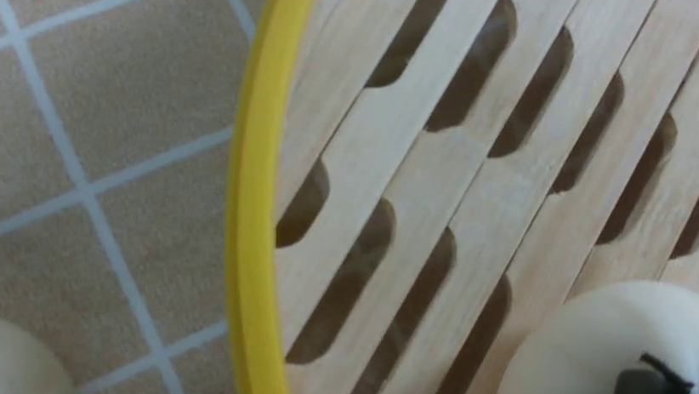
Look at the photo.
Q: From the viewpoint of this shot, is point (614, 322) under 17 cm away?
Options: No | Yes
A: Yes
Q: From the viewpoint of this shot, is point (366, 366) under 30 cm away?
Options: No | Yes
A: Yes
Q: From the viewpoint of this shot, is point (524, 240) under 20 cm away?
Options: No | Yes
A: Yes
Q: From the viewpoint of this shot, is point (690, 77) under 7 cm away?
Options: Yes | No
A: No
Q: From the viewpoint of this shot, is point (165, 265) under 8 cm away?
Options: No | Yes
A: No
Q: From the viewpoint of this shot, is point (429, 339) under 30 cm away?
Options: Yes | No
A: Yes
